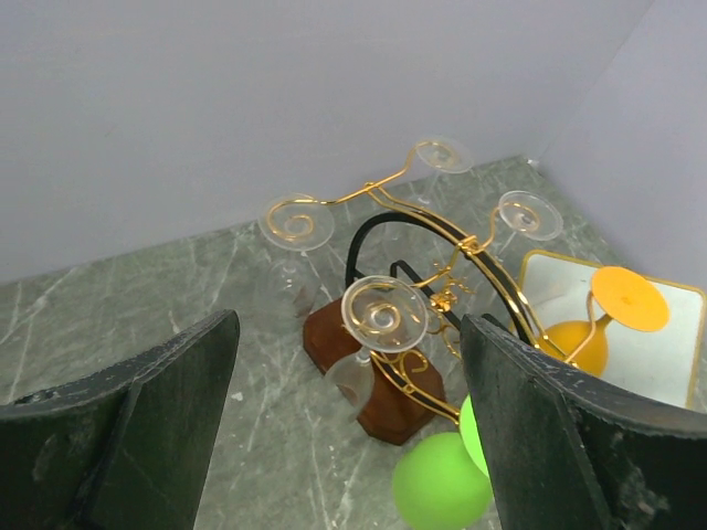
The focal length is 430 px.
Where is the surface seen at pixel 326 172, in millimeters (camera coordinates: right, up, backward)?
(-43, 158, -721)

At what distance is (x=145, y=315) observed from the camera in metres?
0.590

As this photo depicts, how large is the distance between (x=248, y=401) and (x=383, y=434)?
0.180 m

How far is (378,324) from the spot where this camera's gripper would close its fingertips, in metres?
0.198

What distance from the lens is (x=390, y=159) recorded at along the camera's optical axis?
77.7 cm

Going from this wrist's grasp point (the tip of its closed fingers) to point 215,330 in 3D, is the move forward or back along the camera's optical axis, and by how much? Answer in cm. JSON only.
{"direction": "back", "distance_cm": 2.0}

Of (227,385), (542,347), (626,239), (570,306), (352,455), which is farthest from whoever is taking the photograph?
(626,239)

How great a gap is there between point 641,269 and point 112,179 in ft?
3.178

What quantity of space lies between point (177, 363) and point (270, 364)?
503 mm

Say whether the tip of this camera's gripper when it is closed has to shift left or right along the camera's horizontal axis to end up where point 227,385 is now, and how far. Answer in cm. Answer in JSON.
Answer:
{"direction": "left", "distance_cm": 4.3}

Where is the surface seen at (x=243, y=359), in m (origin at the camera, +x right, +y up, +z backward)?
(-0.147, -0.124, -0.584)

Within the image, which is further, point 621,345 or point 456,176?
point 456,176

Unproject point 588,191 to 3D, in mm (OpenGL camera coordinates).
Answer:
(515, 167, -937)

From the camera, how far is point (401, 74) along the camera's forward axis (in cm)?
62.3

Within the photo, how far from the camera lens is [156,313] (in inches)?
23.44

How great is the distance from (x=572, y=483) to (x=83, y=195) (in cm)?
60.3

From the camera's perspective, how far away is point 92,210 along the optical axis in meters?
0.553

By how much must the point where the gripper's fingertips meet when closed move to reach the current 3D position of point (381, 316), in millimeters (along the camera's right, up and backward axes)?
(22, -20, -200)

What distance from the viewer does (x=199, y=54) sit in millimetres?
462

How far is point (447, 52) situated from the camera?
62.9cm

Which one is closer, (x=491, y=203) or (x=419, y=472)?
(x=419, y=472)

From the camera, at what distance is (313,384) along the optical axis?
0.583 metres

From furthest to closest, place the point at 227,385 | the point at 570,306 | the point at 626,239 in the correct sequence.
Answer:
1. the point at 626,239
2. the point at 570,306
3. the point at 227,385

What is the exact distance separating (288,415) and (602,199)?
78.9cm

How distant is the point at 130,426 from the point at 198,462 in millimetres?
41

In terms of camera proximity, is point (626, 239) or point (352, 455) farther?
point (626, 239)

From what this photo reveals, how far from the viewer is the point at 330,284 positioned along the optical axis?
0.685 meters
